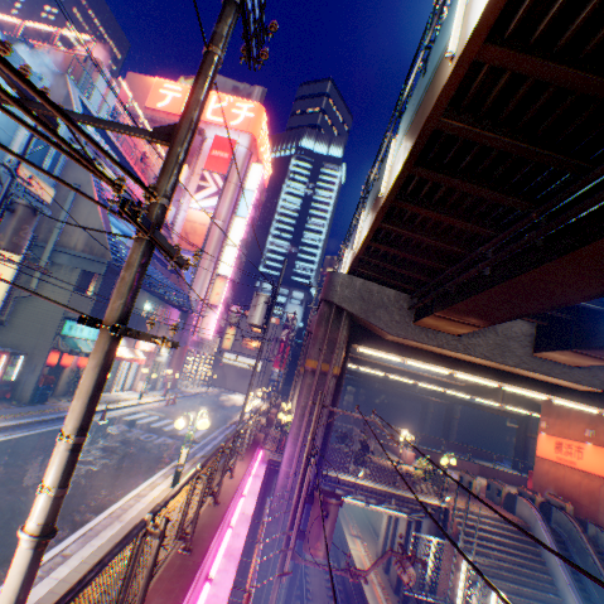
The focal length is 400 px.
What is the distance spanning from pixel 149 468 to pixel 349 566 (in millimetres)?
7499

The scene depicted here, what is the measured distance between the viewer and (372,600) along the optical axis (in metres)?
22.4

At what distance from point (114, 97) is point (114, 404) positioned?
20444mm

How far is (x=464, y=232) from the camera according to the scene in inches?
472

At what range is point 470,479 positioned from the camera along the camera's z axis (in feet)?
79.3

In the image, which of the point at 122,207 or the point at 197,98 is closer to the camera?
the point at 122,207

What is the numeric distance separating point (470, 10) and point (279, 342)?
104ft

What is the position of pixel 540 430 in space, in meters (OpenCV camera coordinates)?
(16.67, 8.90, 28.75)

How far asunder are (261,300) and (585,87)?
15.9 m

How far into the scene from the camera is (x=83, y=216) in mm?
20224

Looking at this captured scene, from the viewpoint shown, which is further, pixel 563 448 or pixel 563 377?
pixel 563 448

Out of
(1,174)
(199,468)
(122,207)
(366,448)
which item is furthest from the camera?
(366,448)

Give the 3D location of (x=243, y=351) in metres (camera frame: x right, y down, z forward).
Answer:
(-9.39, 7.71, 65.56)

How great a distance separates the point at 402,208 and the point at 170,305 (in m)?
27.1

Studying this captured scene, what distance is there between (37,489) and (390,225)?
12.1 meters

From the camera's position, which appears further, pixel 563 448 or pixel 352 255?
pixel 563 448

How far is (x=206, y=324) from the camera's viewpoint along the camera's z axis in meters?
42.5

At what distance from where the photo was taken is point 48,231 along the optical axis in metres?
20.0

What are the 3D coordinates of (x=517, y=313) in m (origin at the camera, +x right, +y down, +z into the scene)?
(6.83, 0.32, 12.83)

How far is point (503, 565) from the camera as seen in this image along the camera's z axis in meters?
18.4

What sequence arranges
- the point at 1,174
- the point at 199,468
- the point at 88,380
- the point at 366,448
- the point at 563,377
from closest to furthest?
the point at 88,380, the point at 199,468, the point at 1,174, the point at 563,377, the point at 366,448

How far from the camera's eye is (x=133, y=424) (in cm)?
2101

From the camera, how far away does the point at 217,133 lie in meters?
44.7
